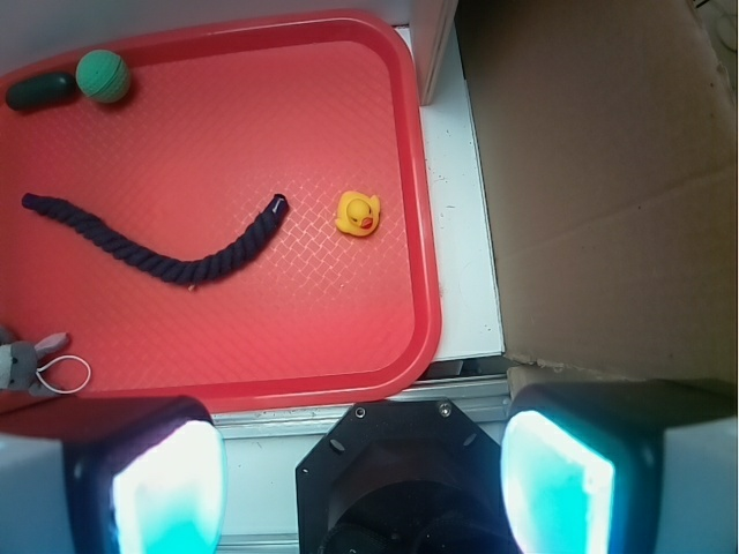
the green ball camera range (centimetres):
31
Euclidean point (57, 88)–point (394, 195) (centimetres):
32
